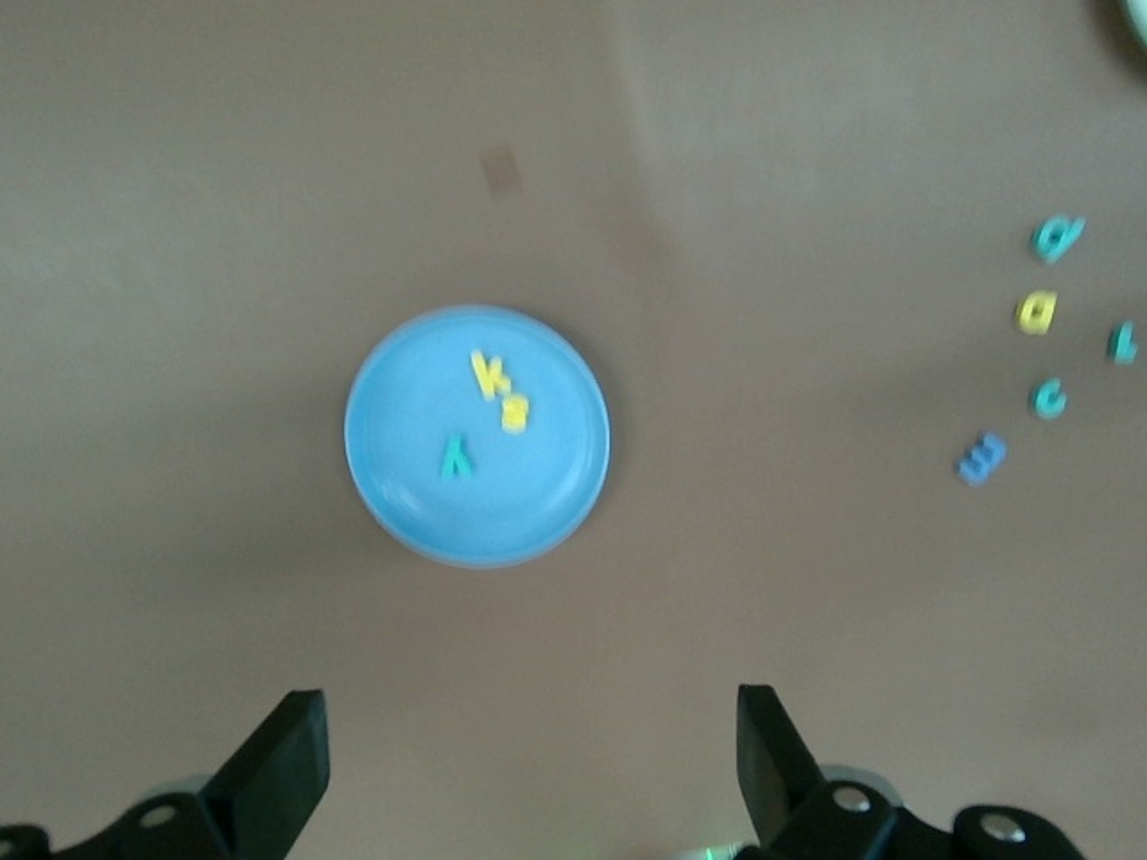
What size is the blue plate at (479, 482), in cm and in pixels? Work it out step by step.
True span ≈ 19.7 cm
Edges: (344, 437), (608, 437)
Apparent span = 608 - 344 = 264 px
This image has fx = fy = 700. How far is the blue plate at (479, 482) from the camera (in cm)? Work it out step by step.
Depth = focal length × true span / apparent span = 700 × 19.7 / 264 = 52.2 cm
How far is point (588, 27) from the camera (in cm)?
47.0
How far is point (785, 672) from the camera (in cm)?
61.2
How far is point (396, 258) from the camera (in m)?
0.506
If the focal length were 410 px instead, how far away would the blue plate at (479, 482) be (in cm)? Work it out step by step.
Depth = focal length × true span / apparent span = 410 × 19.7 / 264 = 30.6 cm
